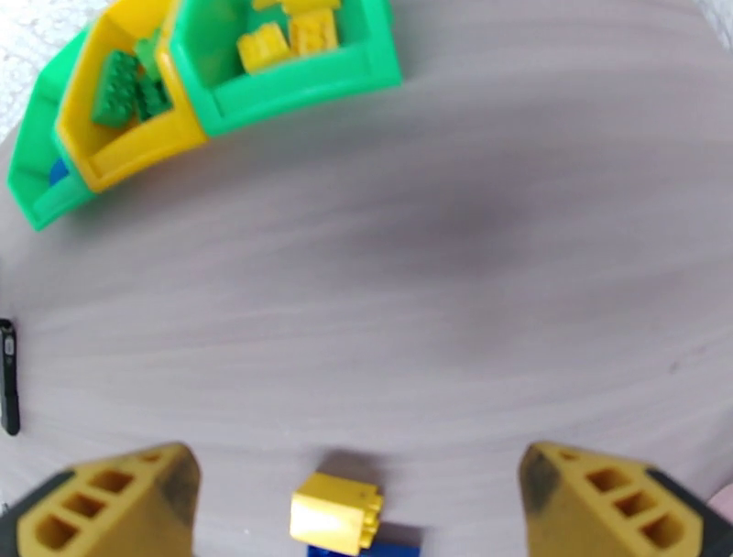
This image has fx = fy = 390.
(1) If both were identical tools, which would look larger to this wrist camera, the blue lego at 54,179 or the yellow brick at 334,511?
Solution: the yellow brick
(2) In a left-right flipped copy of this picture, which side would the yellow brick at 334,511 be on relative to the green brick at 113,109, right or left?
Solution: left
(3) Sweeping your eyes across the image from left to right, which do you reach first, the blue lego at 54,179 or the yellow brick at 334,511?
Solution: the blue lego
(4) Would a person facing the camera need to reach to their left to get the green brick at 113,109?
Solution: no
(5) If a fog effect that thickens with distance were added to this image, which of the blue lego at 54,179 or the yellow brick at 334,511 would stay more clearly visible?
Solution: the yellow brick
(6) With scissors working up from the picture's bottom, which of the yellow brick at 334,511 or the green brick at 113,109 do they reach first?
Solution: the yellow brick
